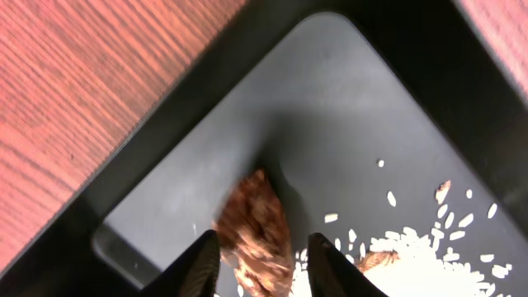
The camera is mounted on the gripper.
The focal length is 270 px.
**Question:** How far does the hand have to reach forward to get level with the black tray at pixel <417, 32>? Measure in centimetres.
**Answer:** Along where the gripper points, the separation between its tips and the black tray at pixel <417, 32> is 3.6 centimetres.

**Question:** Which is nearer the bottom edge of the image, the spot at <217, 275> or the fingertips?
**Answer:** The spot at <217, 275> is nearer the bottom of the image than the fingertips.

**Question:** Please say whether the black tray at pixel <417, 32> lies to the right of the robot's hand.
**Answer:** yes

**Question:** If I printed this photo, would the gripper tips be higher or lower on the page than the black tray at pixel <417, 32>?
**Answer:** The gripper tips are lower in the photo.

